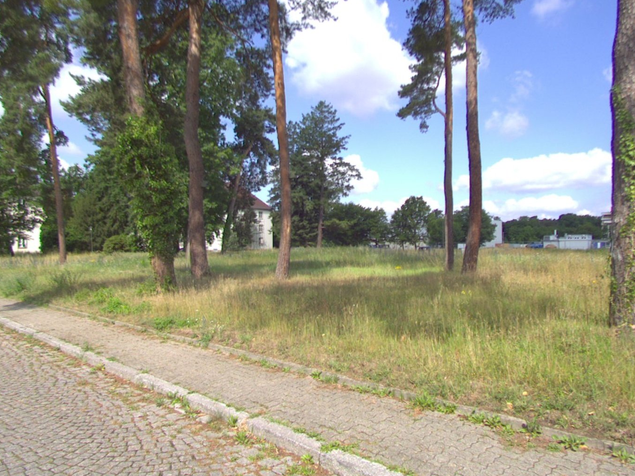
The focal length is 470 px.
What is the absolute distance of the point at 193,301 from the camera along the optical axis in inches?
385

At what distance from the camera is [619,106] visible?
17.8 feet

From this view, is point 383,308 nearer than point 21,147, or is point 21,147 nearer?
point 383,308

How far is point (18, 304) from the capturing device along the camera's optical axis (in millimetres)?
13065

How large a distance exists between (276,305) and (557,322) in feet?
15.8

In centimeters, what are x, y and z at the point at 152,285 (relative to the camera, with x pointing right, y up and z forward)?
(-528, -149, 1487)

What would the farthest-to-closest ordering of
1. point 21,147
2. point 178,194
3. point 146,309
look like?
point 21,147, point 178,194, point 146,309

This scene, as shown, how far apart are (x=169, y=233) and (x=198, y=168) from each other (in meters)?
7.11

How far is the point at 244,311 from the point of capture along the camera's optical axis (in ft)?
28.2

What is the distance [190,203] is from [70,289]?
5596 mm

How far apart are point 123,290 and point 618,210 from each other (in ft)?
40.2

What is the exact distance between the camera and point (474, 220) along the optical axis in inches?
677

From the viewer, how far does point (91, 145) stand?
18.8m

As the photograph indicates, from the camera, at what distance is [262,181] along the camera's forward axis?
59098 millimetres

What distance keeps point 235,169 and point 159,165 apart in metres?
38.0

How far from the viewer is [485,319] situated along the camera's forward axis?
24.8ft

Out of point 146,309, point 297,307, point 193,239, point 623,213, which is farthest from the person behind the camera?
point 193,239

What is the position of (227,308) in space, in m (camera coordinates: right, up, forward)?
(-1.64, -1.24, 8.45)

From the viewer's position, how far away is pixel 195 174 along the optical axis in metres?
18.4

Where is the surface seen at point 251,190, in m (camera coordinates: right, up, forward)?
(-8.59, 6.05, 60.96)

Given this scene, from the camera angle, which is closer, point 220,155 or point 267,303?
point 267,303

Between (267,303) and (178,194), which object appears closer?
(267,303)

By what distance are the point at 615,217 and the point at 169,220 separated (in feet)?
31.9
